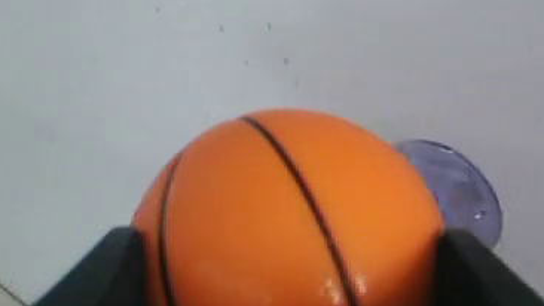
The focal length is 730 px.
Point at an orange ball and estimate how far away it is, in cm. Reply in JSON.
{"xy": [290, 228], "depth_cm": 10.4}
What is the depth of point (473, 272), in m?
0.100
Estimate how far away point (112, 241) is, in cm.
10.9
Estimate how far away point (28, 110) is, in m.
0.388
